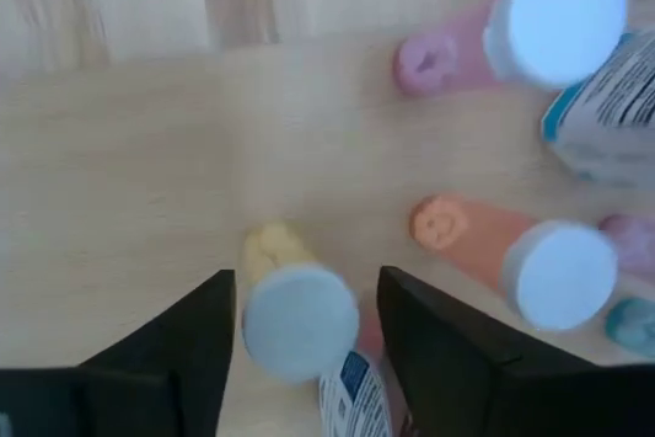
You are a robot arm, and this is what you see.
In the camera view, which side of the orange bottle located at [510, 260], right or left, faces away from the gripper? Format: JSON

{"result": "right"}

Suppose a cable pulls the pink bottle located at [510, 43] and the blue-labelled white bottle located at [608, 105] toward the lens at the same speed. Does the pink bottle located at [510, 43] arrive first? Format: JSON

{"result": "yes"}

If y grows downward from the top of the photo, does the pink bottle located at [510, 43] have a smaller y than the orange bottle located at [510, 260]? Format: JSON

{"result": "yes"}

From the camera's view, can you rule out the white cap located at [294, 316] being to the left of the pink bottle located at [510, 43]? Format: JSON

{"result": "no"}

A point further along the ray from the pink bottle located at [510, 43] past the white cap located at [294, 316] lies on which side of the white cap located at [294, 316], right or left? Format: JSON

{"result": "left"}

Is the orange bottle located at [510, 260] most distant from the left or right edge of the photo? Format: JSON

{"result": "left"}

